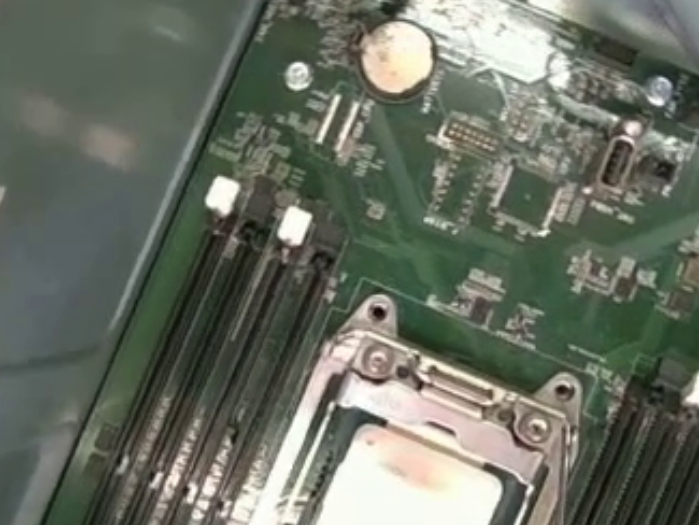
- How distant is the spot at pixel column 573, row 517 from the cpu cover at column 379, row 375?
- 66 millimetres
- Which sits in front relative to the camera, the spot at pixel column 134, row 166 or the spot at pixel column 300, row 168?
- the spot at pixel column 134, row 166
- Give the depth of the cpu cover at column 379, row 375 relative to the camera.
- 230 millimetres
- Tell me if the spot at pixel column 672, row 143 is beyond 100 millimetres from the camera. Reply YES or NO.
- YES
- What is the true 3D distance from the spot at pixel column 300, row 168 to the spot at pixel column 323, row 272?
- 30 millimetres
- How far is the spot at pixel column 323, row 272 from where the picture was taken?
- 233 millimetres
